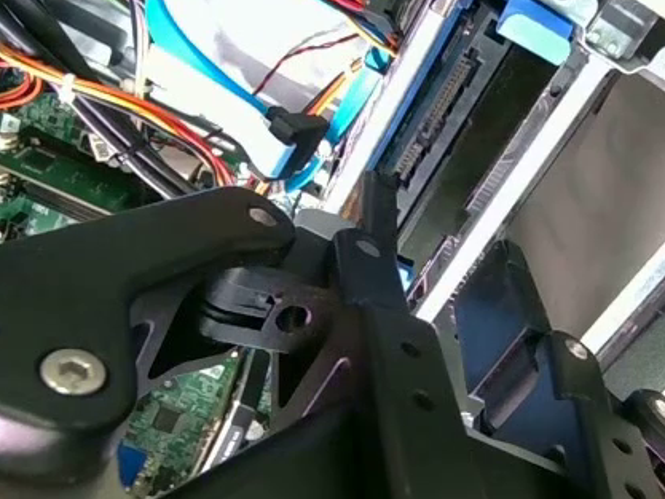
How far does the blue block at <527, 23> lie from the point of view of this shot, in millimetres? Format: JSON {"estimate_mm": 136}
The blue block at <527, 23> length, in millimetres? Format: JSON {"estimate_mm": 16}
